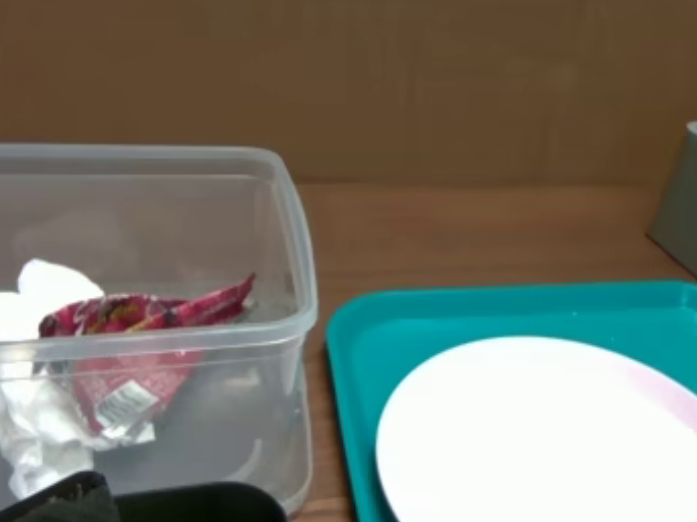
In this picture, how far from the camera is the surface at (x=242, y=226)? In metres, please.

Around 0.403 m.

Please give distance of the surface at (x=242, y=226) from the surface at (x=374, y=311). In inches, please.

It comes to 3.8 in.

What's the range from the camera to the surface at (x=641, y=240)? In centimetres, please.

That's 55.9 cm.

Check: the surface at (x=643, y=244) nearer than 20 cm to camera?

No

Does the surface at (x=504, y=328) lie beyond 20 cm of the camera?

Yes

